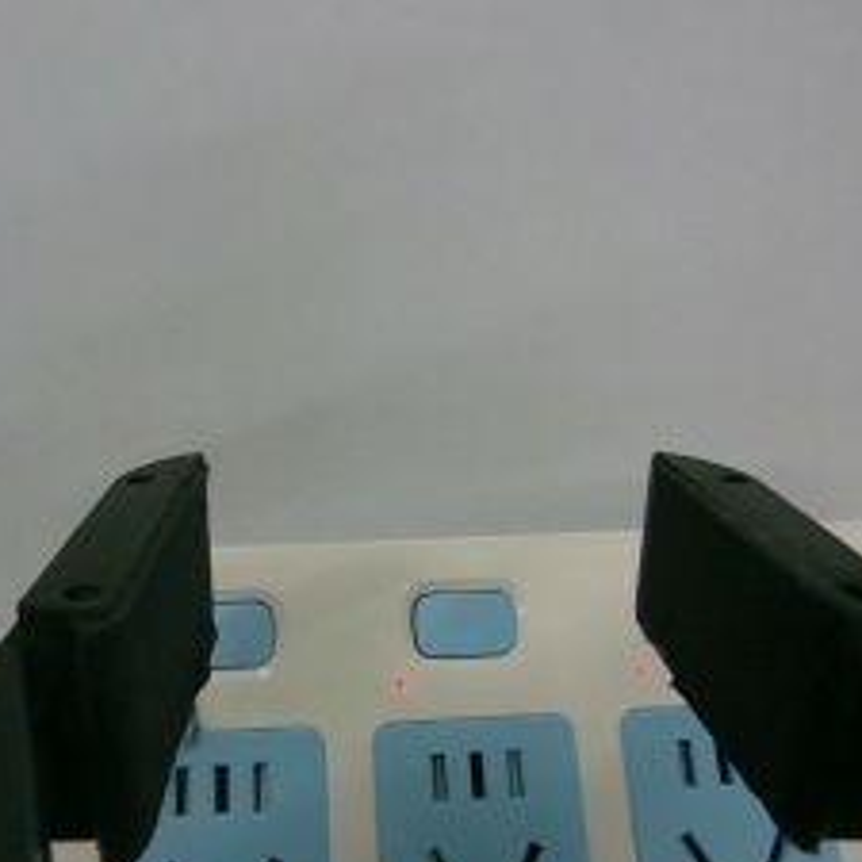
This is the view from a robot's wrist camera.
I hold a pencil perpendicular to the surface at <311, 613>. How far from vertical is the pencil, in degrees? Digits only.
2
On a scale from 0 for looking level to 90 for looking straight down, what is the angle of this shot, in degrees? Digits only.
70
